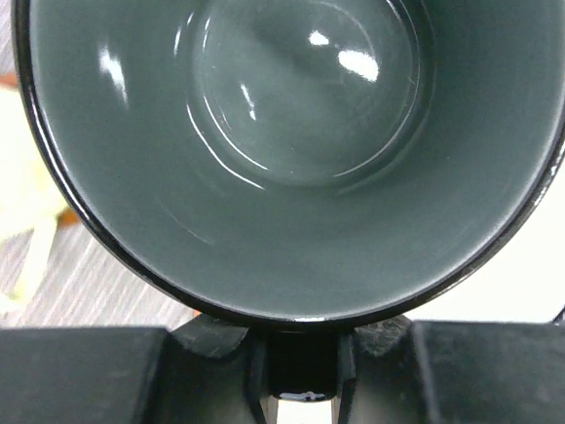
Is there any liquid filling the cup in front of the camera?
No, it's empty.
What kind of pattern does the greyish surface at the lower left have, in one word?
Streaked
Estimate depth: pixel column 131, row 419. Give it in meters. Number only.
0.030
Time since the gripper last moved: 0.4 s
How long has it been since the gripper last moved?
It has been 0.4 s since the gripper last moved.
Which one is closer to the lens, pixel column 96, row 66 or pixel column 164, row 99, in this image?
pixel column 96, row 66
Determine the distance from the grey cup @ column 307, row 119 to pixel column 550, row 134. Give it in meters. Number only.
0.087
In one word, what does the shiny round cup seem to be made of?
Ceramic
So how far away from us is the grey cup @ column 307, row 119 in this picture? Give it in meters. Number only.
0.151
